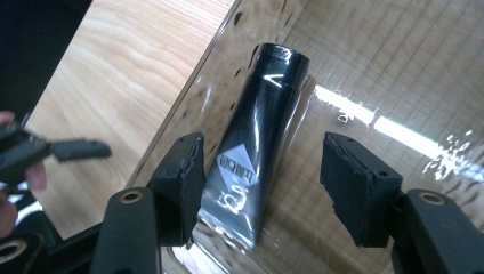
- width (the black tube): 41 mm
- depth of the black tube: 177 mm
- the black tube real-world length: 139 mm
